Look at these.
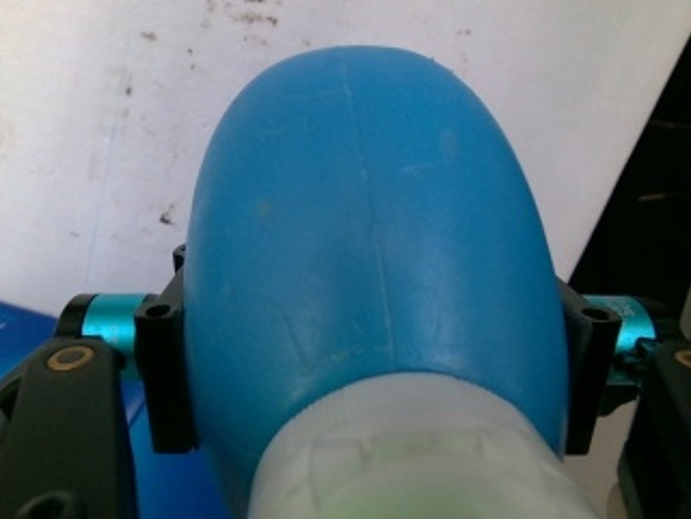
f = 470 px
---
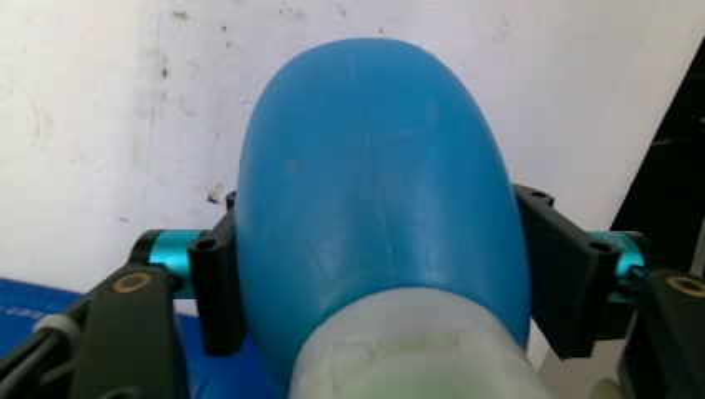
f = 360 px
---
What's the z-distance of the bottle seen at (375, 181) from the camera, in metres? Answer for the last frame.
0.068 m
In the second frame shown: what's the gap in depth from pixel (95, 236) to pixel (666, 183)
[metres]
0.116 m
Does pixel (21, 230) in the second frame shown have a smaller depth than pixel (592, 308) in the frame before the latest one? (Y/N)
N
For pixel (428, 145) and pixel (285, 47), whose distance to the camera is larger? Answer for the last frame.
Pixel (285, 47)
